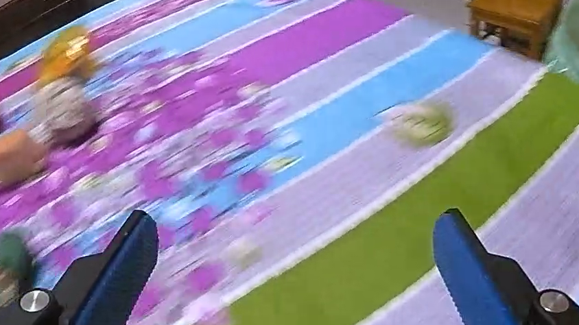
Scanning this image right to left, as in Arabic, would you reach the grey paper ball before or after the centre?
A) after
B) before

A) after

To give the green-white crumpled wrapper at (424, 123) more sideways clearance from the yellow wrapper at (67, 46), which way should the green-white crumpled wrapper at (424, 123) be slid in the image, left or right?
A) left
B) right

B) right

If the grey paper ball were pushed toward the right edge of the photo, would it get horizontally farther from the green-white crumpled wrapper at (424, 123)?
A) yes
B) no

B) no

If a second camera were placed far out along the first camera's view direction, facing back at it, which object would it see as more distant, the yellow wrapper at (67, 46) or the green-white crumpled wrapper at (424, 123)?
A) the yellow wrapper
B) the green-white crumpled wrapper

B) the green-white crumpled wrapper

If both were the same real size, which would look bigger in the photo: the green-white crumpled wrapper at (424, 123) or the yellow wrapper at (67, 46)?
A) the yellow wrapper
B) the green-white crumpled wrapper

B) the green-white crumpled wrapper

In a y-up frame laid over the photo, is the y component of the offset vector from the yellow wrapper at (67, 46) toward the orange block at (12, 158) negative or positive?
A) positive
B) negative

B) negative

